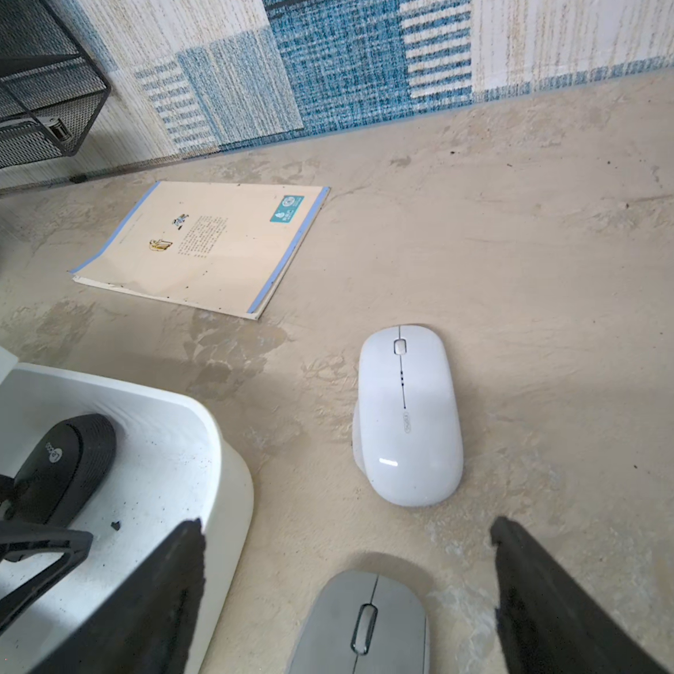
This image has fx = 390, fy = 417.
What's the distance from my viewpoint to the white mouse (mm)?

around 228 mm

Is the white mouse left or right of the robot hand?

right

